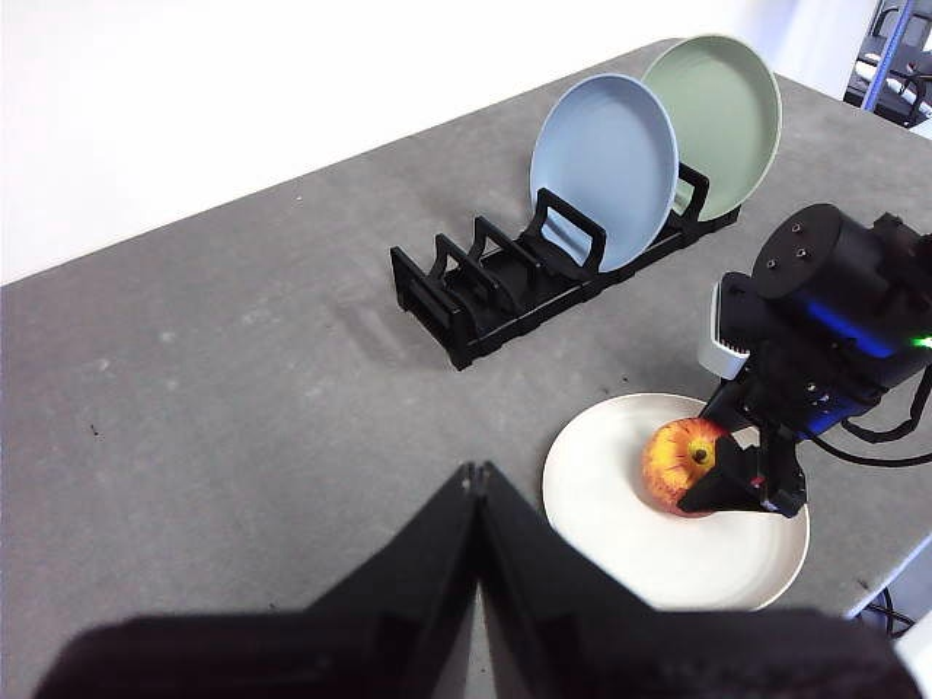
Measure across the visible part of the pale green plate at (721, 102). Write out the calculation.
Physical size ≈ 18.3 cm
Edges: (691, 38), (755, 190)
Size in pixels = √((755 − 691)² + (190 − 38)²) = 165 px
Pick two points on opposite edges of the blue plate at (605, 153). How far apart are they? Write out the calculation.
Physical size ≈ 13.8 cm
Edges: (570, 205), (664, 111)
Size in pixels = √((664 − 570)² + (205 − 111)²) = 133 px
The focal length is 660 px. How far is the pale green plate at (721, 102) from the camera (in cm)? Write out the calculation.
Distance = focal length × physical size ÷ size in pixels = 660 × 18.3 ÷ 165 = 73.2 cm
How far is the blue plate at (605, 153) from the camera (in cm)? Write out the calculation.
Distance = focal length × physical size ÷ size in pixels = 660 × 13.8 ÷ 133 = 68.5 cm
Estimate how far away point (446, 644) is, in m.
0.091
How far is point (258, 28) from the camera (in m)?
0.743
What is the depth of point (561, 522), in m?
0.518
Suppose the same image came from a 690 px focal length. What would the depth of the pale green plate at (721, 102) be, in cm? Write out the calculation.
Distance = focal length × physical size ÷ size in pixels = 690 × 18.3 ÷ 165 = 76.5 cm
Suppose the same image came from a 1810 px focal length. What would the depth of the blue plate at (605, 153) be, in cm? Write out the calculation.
Distance = focal length × physical size ÷ size in pixels = 1810 × 13.8 ÷ 133 = 187.8 cm
